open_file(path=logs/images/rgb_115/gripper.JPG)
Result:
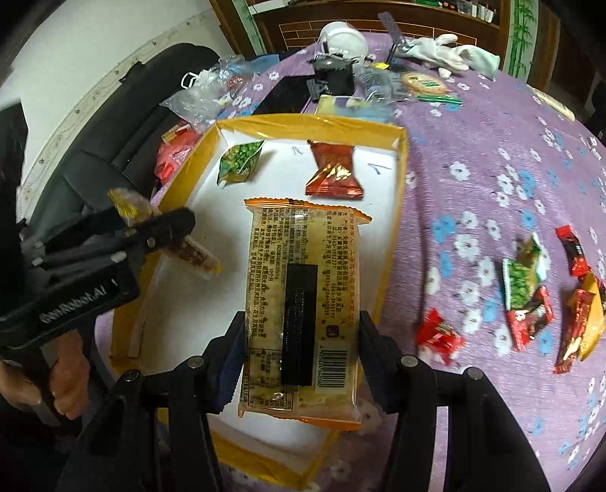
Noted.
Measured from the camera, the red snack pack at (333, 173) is 197 millimeters away.
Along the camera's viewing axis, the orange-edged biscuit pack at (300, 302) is 108 millimeters out.
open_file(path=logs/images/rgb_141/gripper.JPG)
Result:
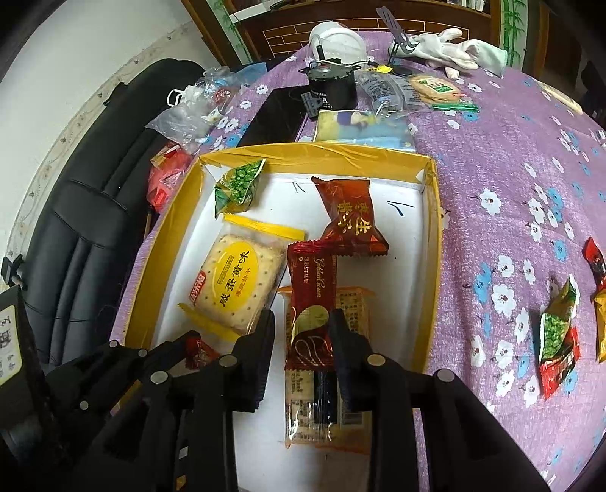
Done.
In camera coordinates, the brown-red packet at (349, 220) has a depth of 159 millimeters.
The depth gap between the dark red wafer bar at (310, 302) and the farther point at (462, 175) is 33 millimeters.
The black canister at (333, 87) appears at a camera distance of 220 millimeters.
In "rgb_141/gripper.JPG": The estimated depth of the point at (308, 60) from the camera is 324 millimeters.
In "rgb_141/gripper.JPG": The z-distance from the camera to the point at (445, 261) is 157 millimeters.
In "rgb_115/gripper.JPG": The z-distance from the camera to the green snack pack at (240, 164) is 218 millimeters.
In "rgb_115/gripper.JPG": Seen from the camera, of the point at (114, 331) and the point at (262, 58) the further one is the point at (262, 58).
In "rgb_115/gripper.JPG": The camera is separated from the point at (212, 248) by 227 millimeters.
